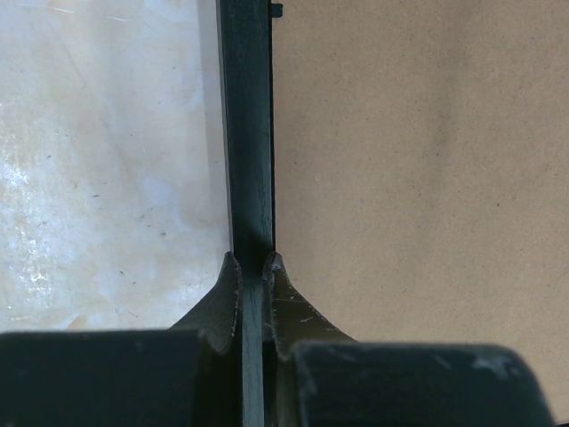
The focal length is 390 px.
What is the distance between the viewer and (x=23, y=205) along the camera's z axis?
13.2 cm

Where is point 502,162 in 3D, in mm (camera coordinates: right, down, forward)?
(94, -22, 172)

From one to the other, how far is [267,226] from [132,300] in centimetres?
6.7

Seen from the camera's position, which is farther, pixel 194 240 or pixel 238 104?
pixel 194 240

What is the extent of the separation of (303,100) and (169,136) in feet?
0.169

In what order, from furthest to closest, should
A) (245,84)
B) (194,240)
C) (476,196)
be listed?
1. (476,196)
2. (194,240)
3. (245,84)

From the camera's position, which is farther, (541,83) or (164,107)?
(541,83)

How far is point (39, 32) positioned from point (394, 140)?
0.132 meters

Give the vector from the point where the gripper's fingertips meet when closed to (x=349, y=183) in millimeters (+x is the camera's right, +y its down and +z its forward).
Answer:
(37, -31, 10)

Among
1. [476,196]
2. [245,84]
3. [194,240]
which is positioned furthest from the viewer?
[476,196]

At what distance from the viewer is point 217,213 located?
0.152 meters

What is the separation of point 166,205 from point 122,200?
16 mm

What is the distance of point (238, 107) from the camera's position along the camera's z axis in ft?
0.411

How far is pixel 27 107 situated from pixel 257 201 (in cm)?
8.4

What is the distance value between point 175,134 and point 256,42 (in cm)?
4.3

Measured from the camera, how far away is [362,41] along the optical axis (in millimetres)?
142

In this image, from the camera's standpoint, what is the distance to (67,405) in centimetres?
2.9

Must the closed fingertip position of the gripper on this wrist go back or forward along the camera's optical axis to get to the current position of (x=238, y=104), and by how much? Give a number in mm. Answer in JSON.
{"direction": "back", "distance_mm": 24}

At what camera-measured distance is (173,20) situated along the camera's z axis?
0.126 m

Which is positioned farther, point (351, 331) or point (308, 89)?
point (351, 331)

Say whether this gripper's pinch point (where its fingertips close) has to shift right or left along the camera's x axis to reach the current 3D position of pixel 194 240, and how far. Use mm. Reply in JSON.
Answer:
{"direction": "left", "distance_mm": 26}

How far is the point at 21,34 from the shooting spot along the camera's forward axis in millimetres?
116

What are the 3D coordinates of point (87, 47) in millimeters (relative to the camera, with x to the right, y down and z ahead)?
(-65, -55, 122)

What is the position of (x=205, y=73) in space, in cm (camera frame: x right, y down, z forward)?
(-2.8, -5.0, 13.4)

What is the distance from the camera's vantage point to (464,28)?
15.0 cm

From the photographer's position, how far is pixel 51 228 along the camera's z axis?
5.40 inches

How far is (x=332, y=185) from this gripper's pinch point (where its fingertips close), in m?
0.044
